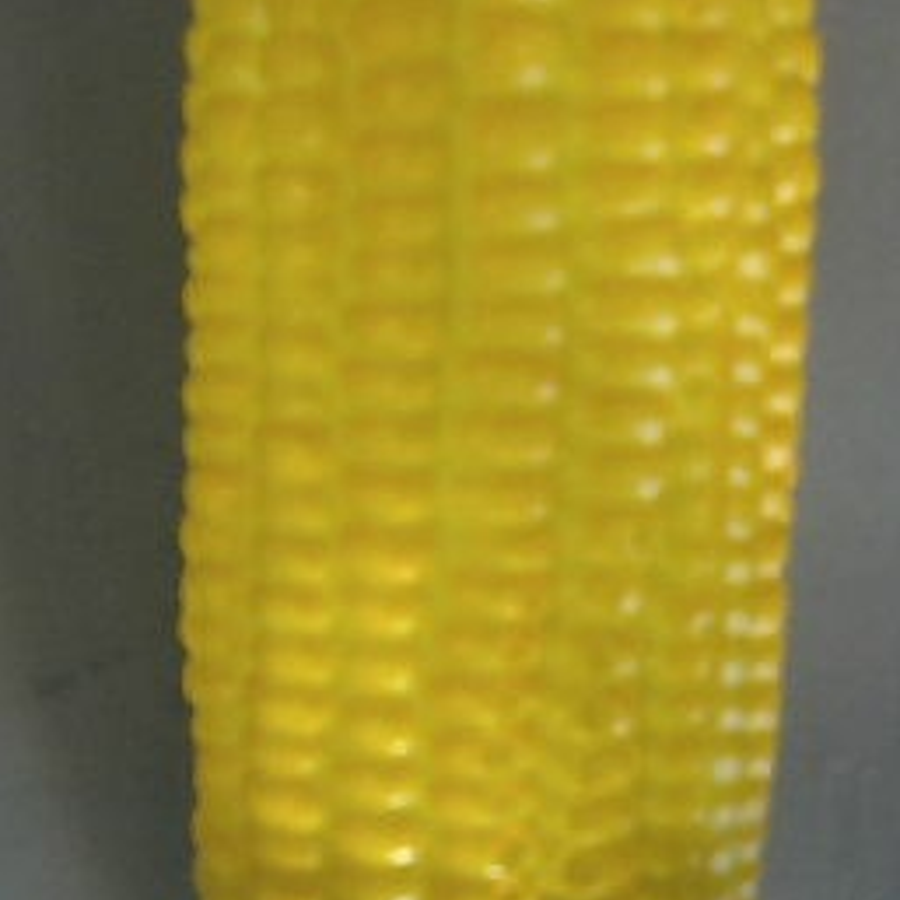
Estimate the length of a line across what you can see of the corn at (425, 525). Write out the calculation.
Actual span ≈ 4.5 cm
Edge pixels: (187, 519), (786, 536)
Span in the image = sqrt((786 - 187)^2 + (536 - 519)^2) = 599 px
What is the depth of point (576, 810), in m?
0.119
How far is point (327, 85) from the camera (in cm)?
11.3
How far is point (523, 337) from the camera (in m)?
0.113
